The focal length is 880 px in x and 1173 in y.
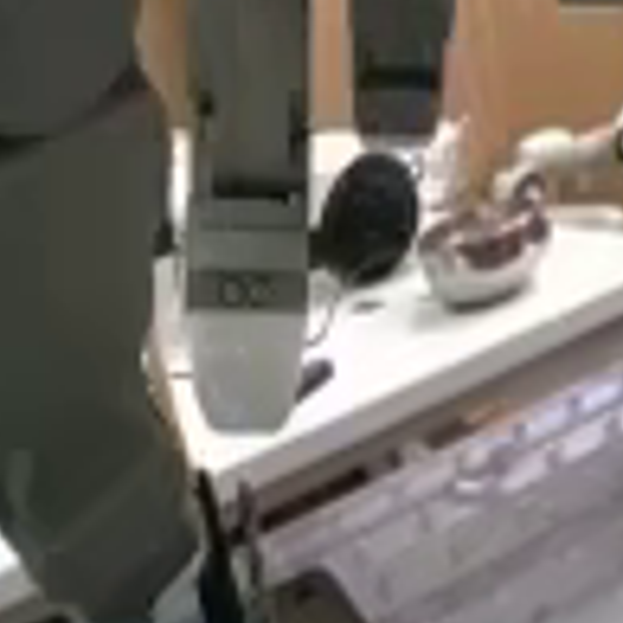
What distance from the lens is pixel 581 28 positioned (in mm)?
2848

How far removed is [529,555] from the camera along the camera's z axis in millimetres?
251

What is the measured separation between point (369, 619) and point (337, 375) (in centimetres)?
44.6

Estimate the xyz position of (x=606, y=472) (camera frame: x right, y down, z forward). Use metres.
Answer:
(0.096, 0.039, 0.279)

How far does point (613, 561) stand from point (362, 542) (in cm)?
8.6

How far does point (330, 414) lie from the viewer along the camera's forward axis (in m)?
0.63

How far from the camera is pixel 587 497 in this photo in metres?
0.27

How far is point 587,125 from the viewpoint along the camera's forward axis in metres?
2.88

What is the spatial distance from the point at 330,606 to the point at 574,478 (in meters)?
0.09

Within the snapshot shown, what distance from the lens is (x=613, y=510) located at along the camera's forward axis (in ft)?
0.84

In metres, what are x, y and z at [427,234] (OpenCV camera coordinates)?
(0.103, -0.051, 0.780)

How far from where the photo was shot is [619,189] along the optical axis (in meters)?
2.94

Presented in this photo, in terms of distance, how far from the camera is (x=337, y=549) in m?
0.29

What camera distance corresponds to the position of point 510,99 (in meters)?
2.77

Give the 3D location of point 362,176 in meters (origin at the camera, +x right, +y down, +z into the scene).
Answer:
(0.055, -0.106, 0.928)
